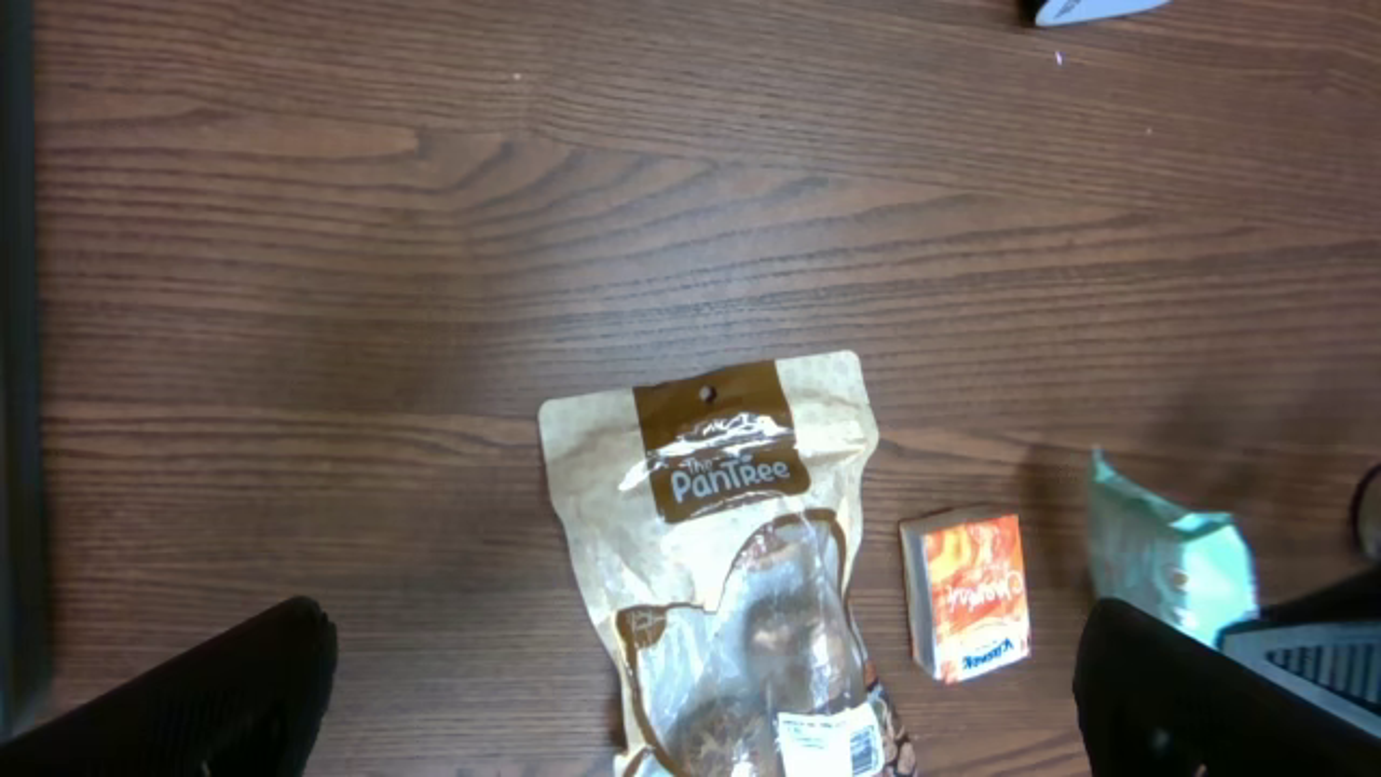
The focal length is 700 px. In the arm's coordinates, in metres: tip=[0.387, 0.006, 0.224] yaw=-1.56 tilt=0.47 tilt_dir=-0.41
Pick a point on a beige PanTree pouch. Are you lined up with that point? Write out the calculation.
Beige PanTree pouch: pixel (702, 465)
Spot straight below the gripper: (591, 451)
Error right in the image ≈ 0.047 m
Error up in the image ≈ -0.006 m
Image right, in the arm's axes = (cos(yaw), sin(yaw)) = (cos(-1.56), sin(-1.56)) = (0.011, -1.000)
Image up, in the arm's axes = (-sin(yaw), cos(yaw)) = (1.000, 0.011)
Move = error right · image right + error up · image up = 0.047 · (0.011, -1.000) + (-0.006) · (1.000, 0.011) = (-0.005, -0.047) m
New position = tip + move = (0.387, 0.006) + (-0.005, -0.047) = (0.382, -0.041) m
Length of the move = √((-0.005)² + (-0.047)²) = 0.047 m
Lined up (within 0.02 m)? 0.047 ≥ 0.02, so no
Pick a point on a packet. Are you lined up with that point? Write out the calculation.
Packet: pixel (1168, 551)
Spot straight below the gripper: (591, 451)
Error right in the image ≈ 0.237 m
Error up in the image ≈ -0.038 m
Image right, in the arm's axes = (cos(yaw), sin(yaw)) = (cos(-1.56), sin(-1.56)) = (0.011, -1.000)
Image up, in the arm's axes = (-sin(yaw), cos(yaw)) = (1.000, 0.011)
Move = error right · image right + error up · image up = 0.237 · (0.011, -1.000) + (-0.038) · (1.000, 0.011) = (-0.035, -0.237) m
New position = tip + move = (0.387, 0.006) + (-0.035, -0.237) = (0.352, -0.231) m
Length of the move = √((-0.035)² + (-0.237)²) = 0.240 m
Lined up (within 0.02 m)? 0.240 ≥ 0.02, so no
